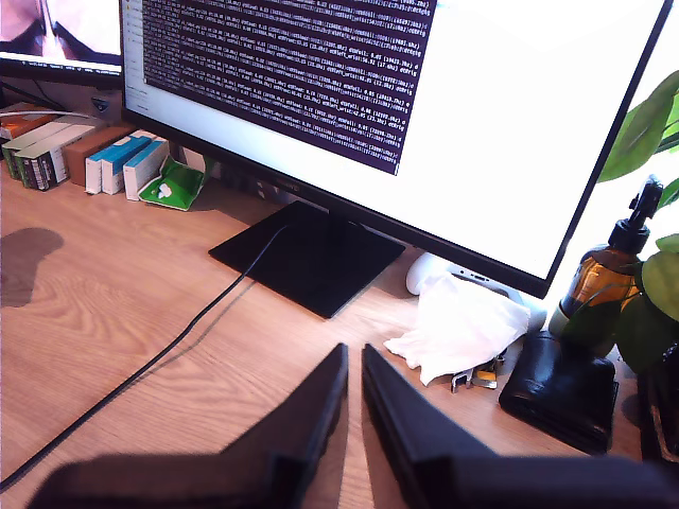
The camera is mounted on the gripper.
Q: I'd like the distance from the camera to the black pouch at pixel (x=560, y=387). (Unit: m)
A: ~0.45m
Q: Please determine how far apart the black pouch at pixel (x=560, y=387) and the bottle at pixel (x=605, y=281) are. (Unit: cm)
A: ~11cm
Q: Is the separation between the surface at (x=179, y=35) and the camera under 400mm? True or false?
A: false
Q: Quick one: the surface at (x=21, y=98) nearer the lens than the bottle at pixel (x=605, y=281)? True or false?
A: false
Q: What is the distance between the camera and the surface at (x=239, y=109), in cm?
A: ~53cm
